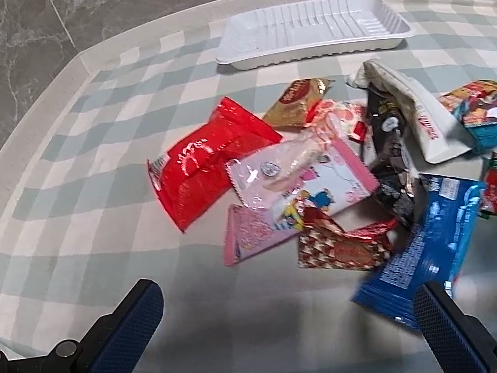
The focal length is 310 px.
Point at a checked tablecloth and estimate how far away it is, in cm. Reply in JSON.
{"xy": [63, 256], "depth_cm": 26.1}
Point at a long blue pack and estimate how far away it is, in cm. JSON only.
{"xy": [426, 248], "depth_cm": 16.9}
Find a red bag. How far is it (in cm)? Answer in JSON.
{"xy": [205, 159], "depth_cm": 24.9}
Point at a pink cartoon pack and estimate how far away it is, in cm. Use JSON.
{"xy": [302, 183], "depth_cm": 21.4}
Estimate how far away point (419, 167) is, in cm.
25.2
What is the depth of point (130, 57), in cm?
53.6
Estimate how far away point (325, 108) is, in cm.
29.6
